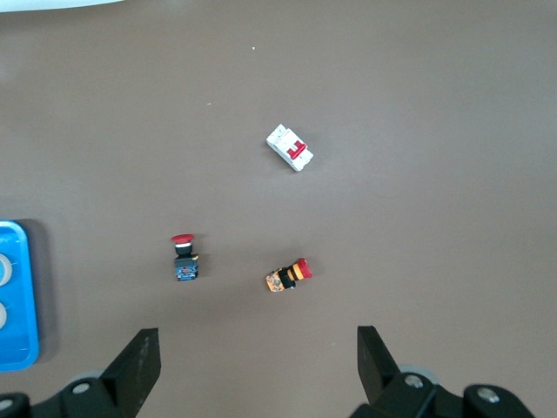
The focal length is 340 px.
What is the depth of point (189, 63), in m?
0.600
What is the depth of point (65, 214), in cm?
60.5
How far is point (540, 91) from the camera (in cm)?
61.1
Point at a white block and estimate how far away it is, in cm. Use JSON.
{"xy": [283, 139], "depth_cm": 54.5}
